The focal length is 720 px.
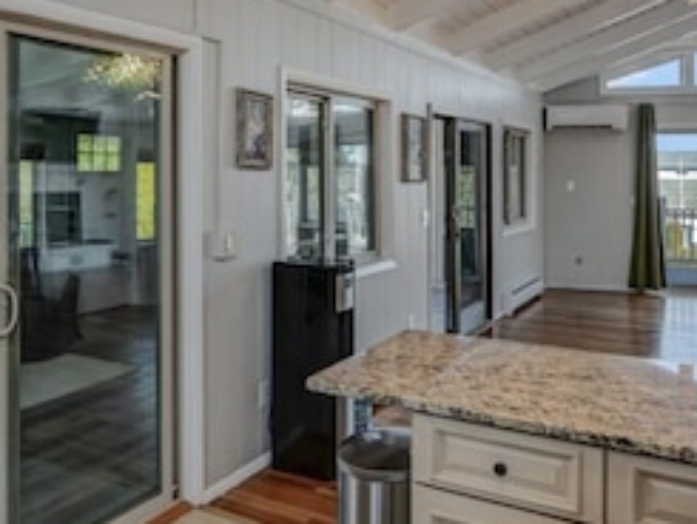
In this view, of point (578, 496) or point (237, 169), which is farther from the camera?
point (237, 169)

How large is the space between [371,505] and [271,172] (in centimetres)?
194

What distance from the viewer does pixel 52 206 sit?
2633mm

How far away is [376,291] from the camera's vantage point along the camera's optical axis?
5.08 m

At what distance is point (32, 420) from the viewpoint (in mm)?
2643

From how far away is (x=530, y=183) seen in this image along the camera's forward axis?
31.6 ft

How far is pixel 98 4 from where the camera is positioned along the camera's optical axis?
258cm

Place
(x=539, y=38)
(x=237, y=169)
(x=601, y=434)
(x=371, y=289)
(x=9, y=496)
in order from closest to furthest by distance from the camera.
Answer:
(x=601, y=434) < (x=9, y=496) < (x=237, y=169) < (x=371, y=289) < (x=539, y=38)

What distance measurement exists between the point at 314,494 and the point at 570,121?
7566mm

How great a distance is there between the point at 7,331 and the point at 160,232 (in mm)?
882

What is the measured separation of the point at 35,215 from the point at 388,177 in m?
3.06

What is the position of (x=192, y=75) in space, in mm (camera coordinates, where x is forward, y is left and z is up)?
(3121, 716, 849)

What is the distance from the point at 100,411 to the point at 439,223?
13.1ft

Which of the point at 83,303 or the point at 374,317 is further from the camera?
the point at 374,317

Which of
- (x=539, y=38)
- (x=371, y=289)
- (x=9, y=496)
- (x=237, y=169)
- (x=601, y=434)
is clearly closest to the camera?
(x=601, y=434)

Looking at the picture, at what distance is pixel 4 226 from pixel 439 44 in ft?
14.5

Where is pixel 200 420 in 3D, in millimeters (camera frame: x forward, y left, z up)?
(3356, 696, -697)

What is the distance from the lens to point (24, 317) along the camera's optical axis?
2557 mm

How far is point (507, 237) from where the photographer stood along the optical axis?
8457mm

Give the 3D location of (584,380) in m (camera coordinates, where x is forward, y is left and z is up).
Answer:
(2.16, -0.62, -0.30)

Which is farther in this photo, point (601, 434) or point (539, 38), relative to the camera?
point (539, 38)

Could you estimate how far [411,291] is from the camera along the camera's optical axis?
18.8ft

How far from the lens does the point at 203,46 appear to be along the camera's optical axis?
319 centimetres
